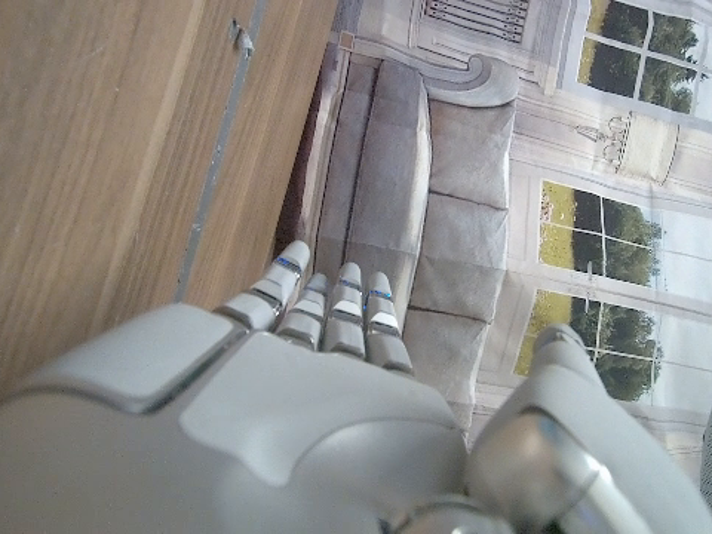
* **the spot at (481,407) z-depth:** 55.8 cm.
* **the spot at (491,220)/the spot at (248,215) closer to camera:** The spot at (248,215).
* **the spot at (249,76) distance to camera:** 33.8 cm.
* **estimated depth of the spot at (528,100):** 58.3 cm.
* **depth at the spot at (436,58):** 58.7 cm.
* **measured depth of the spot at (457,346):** 56.1 cm.
